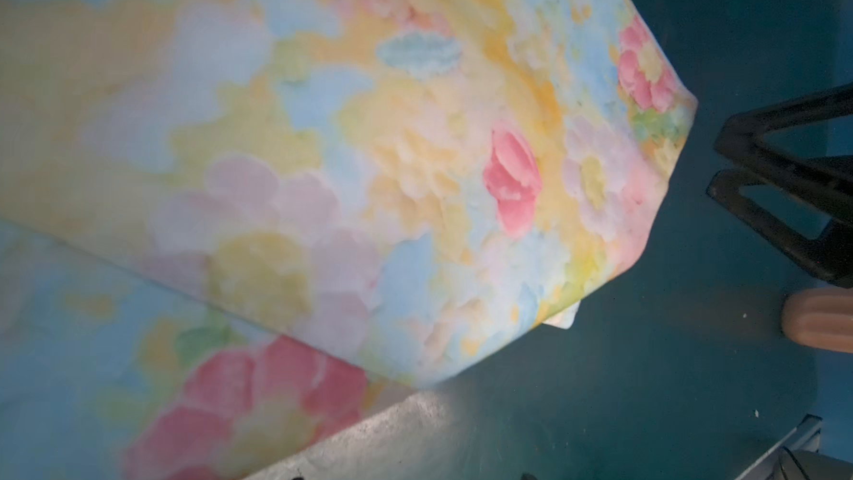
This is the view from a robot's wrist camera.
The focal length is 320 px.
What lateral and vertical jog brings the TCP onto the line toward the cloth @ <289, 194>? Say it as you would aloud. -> left three centimetres / up seven centimetres
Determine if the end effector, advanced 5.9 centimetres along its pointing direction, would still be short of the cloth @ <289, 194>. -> nope
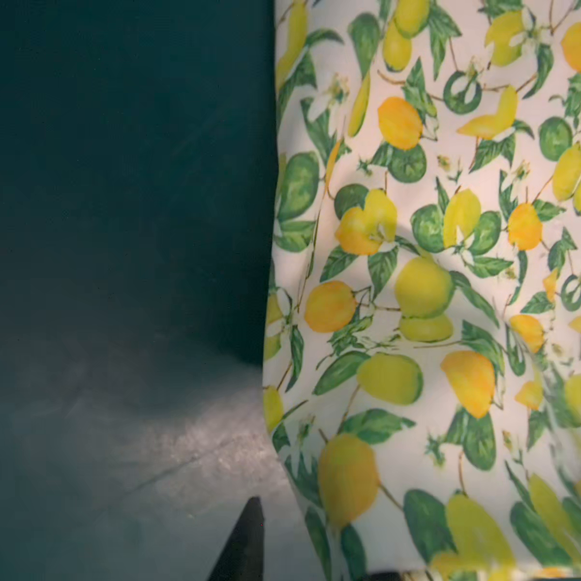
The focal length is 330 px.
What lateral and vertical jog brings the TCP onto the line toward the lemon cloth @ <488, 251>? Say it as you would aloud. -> right ten centimetres / up three centimetres
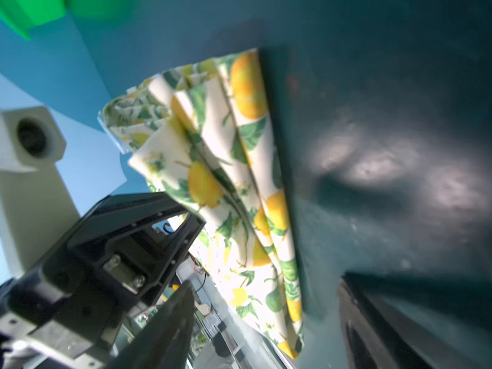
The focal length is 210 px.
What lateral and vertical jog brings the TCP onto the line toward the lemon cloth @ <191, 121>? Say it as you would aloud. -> left three centimetres / up seven centimetres
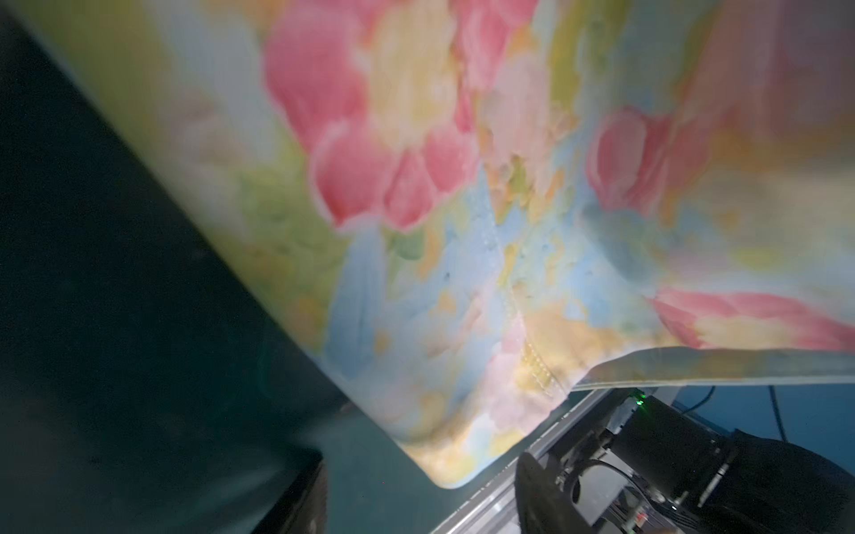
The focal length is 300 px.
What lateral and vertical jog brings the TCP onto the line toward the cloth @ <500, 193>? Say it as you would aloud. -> right two centimetres / up seven centimetres
